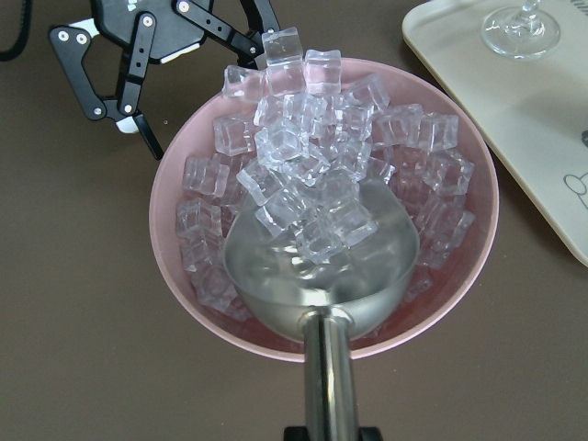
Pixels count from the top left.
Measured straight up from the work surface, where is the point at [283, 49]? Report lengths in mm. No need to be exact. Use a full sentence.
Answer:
Measured up from the work surface, the point at [283, 49] is at 125 mm.
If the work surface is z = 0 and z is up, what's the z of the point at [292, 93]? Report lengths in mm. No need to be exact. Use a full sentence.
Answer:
The point at [292, 93] is 111 mm above the work surface.
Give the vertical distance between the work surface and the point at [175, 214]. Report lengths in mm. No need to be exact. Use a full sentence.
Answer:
Measured up from the work surface, the point at [175, 214] is at 70 mm.
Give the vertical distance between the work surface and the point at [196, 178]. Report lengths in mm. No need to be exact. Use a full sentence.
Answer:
The point at [196, 178] is 74 mm above the work surface.
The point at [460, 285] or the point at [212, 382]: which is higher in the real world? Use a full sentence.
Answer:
Of the point at [460, 285] and the point at [212, 382], the point at [460, 285] is higher.
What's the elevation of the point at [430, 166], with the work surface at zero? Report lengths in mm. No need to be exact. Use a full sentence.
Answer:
Measured up from the work surface, the point at [430, 166] is at 76 mm.
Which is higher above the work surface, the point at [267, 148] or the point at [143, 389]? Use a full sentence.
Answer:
The one that's higher is the point at [267, 148].
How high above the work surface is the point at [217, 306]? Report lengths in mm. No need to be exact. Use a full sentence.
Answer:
Relative to the work surface, the height of the point at [217, 306] is 69 mm.
